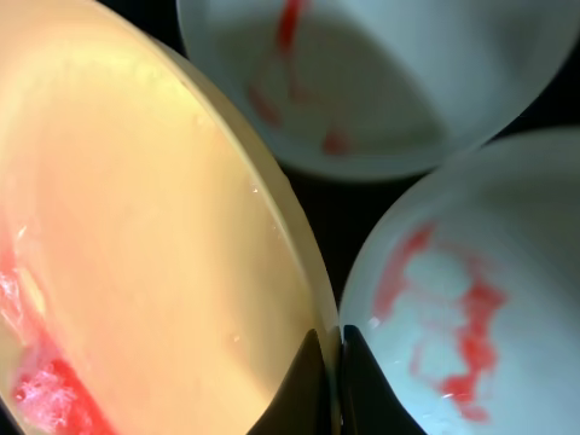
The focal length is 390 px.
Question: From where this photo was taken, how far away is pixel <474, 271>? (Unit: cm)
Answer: About 18.0 centimeters from the camera.

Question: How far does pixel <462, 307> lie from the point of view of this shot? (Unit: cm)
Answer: It's roughly 18.0 centimeters from the lens.

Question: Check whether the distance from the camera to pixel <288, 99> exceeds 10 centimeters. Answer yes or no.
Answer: Yes

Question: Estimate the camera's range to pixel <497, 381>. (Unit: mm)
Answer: Its depth is about 174 millimeters.

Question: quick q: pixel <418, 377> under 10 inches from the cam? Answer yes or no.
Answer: Yes

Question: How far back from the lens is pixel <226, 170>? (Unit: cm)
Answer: That's 10.8 centimeters.

